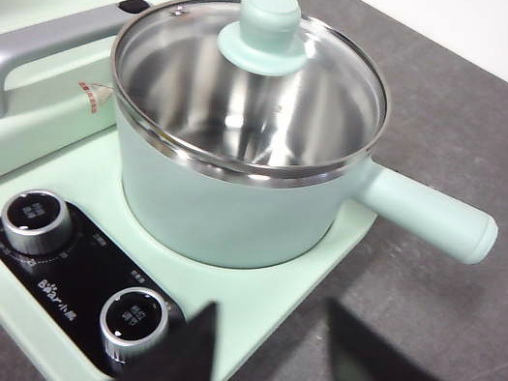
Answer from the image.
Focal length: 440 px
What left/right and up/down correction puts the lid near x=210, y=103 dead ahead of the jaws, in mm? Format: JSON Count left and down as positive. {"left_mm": 37, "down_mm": -36}
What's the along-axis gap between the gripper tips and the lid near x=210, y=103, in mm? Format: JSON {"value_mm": 166}
